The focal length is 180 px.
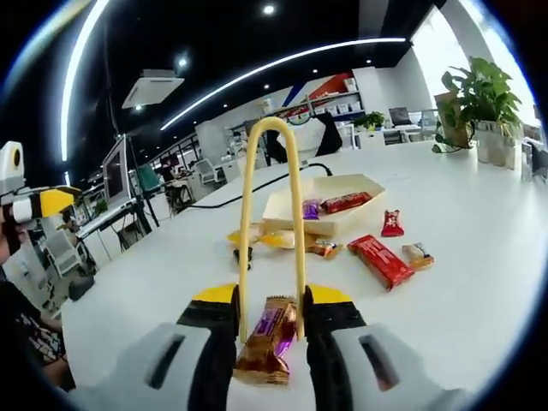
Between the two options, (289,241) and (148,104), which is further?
(148,104)

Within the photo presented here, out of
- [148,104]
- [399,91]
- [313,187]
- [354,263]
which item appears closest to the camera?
[354,263]

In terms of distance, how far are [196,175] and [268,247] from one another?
4027 mm

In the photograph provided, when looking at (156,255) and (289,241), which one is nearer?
(289,241)

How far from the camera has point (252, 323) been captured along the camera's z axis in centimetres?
13.3

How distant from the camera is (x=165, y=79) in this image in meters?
1.996

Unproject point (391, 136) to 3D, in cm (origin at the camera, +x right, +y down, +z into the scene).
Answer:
(236.3, -133.1, 279.0)

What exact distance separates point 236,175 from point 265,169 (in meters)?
2.413

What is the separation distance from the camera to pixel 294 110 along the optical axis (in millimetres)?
4522

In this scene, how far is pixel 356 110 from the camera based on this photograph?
3791 millimetres

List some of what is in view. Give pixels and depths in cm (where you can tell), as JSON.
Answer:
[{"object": "white table", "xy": [479, 282]}, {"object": "cardboard tray", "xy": [321, 205], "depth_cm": 29.5}, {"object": "brown-and-purple candy bar", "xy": [267, 341], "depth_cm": 9.3}]

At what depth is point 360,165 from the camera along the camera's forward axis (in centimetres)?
52.7

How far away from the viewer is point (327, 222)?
0.202m

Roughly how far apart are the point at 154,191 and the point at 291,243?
71.36 inches

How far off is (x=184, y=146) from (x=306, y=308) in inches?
234.33

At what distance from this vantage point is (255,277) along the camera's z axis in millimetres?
193

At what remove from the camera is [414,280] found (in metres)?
0.112

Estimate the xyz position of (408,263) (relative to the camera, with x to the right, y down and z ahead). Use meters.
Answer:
(0.132, 0.057, 0.130)
